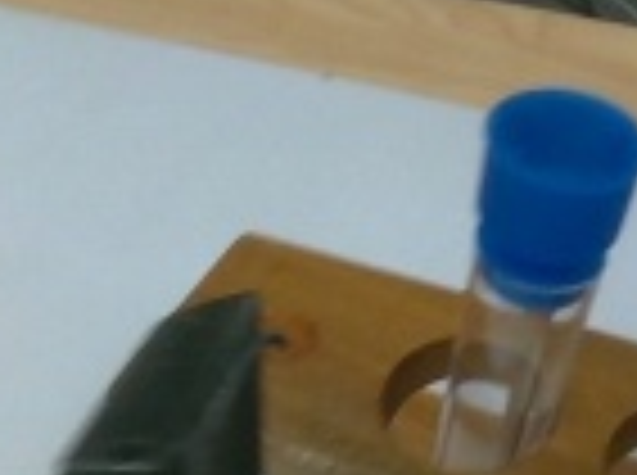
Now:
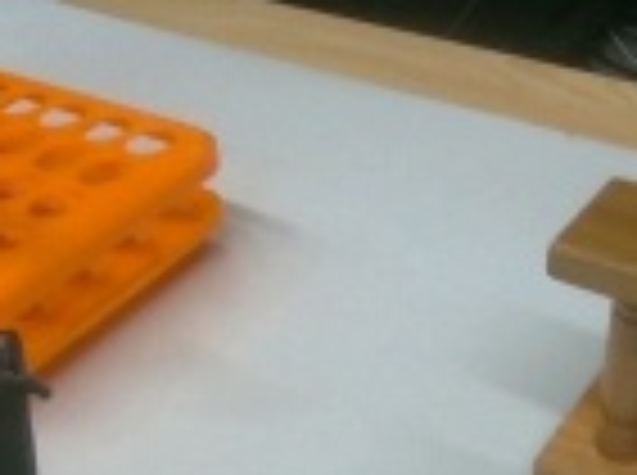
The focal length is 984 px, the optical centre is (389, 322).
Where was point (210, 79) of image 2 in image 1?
out of view
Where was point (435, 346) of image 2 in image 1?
hidden
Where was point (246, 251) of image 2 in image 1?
out of view
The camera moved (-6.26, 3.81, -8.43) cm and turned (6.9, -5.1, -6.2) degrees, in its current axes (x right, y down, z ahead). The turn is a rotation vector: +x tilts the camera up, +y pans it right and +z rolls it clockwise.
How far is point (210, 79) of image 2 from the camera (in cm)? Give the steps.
Match in image 1: out of view, so can't triangulate
Depth ≈ 49.2 cm
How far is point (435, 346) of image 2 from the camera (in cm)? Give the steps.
Match in image 1: hidden, so can't triangulate
Depth ≈ 32.4 cm
